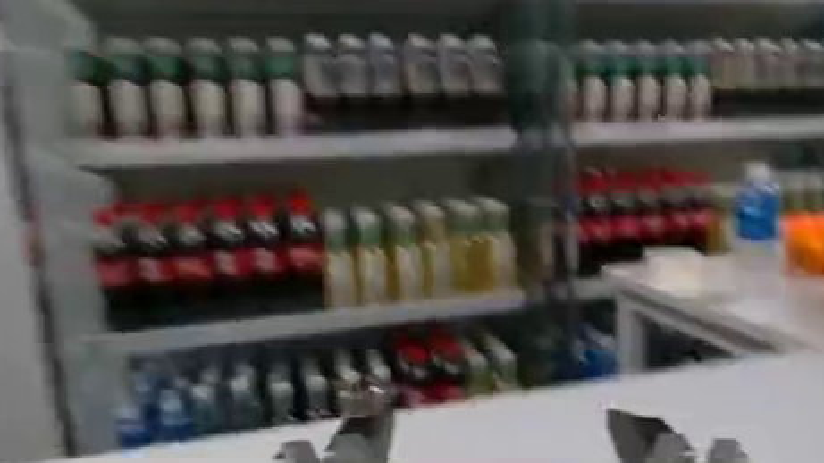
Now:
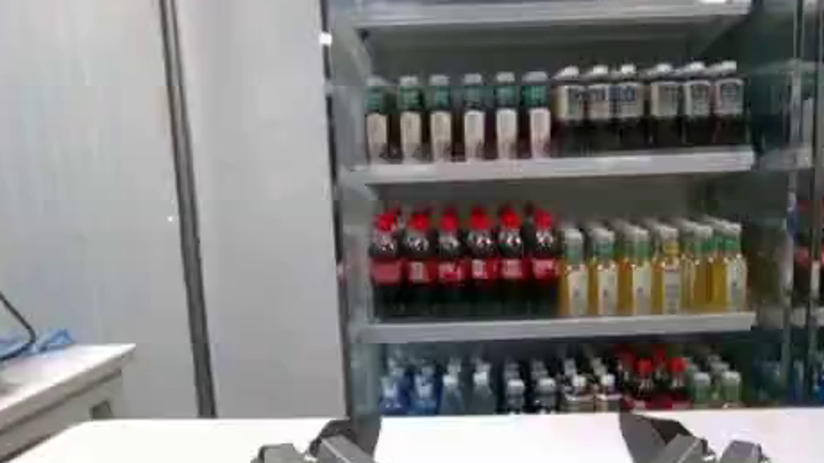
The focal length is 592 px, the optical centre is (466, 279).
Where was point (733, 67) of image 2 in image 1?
[489, 43]
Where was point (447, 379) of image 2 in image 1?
[201, 391]
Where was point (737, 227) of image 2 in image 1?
[502, 206]
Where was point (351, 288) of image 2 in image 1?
[62, 295]
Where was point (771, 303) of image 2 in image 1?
[536, 279]
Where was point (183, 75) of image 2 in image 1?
out of view
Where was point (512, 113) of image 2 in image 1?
[255, 86]
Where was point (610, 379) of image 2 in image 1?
[385, 371]
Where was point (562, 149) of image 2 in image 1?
[312, 126]
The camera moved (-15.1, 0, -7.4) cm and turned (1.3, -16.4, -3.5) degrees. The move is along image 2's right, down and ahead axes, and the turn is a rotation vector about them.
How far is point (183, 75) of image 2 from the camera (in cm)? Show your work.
In image 1: out of view, so can't triangulate
Estimated depth ≈ 184.4 cm
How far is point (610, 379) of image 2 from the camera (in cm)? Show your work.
In image 1: (385, 371)
Lens distortion: small
Corrected for the turn = (385, 371) rotated by (-1.3, 16.4, 3.5) degrees = (550, 385)
Disparity in x = 550 - 610 = -60 px
Pixels from centre = 550 - 466 = 84 px
Depth = (focal length * move right - pixels from centre * move ahead) / disparity = (592 * (-15.1) - 84 * (-7.4)) / (-60) = (-8939.2 - (-621.6)) / (-60) = -8317.6 / (-60) = 138.6 cm
